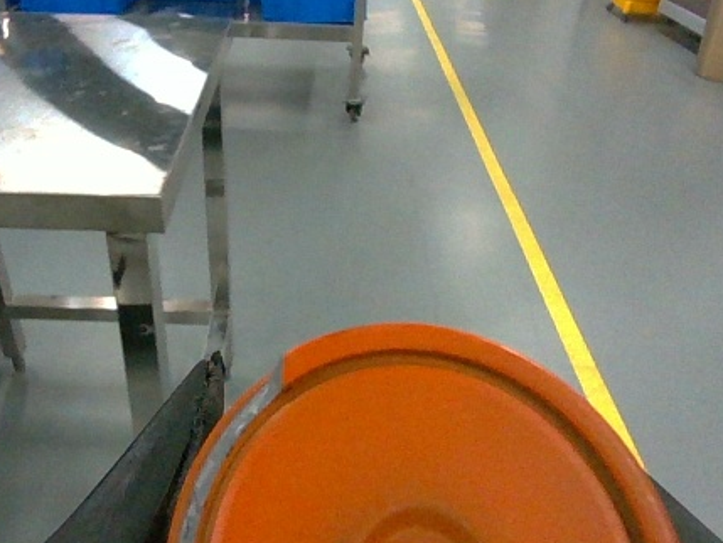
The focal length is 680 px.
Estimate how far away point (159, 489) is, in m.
0.064
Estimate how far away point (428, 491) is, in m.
0.063
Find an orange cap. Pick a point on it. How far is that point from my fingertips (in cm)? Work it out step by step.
Where the fingertips would meet: pixel (348, 380), depth ≈ 10.1 cm
Orange cap: pixel (427, 498), depth ≈ 6.3 cm
Ahead = object depth - fingertip depth = 6.3 - 10.1 = -3.8 cm
Right of the fingertips ≈ 0.4 cm
Down from the fingertips ≈ 0.2 cm
Total distance = √(ahead² + right² + down²) = √((-3.8)² + 0.4² + 0.2²) = 3.8 cm
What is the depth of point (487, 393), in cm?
7.2
